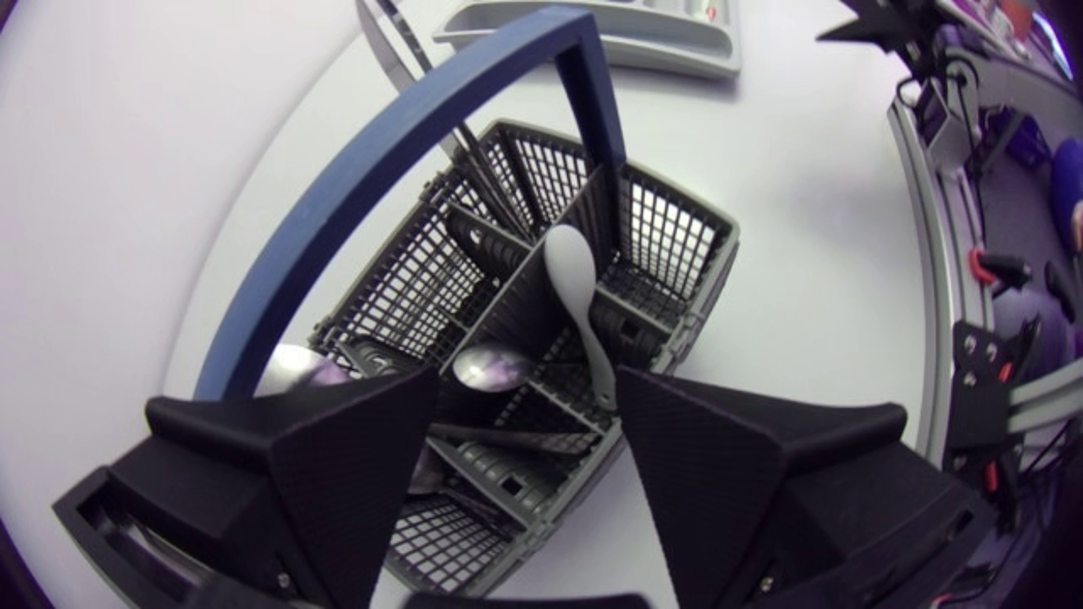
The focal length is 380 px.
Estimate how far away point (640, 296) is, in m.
0.260
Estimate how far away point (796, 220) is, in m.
0.259
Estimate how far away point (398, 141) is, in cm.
8.0
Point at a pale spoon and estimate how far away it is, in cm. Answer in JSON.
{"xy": [572, 285], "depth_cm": 16.6}
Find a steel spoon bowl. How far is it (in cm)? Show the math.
Position in the image: (491, 364)
Edge pixels: (452, 368), (532, 368)
Size in pixels = 532 - 452 = 80 px
Physical size ≈ 3.4 cm
Distance = focal length × physical size / size in pixels = 380 × 3.4 / 80 = 16.1 cm
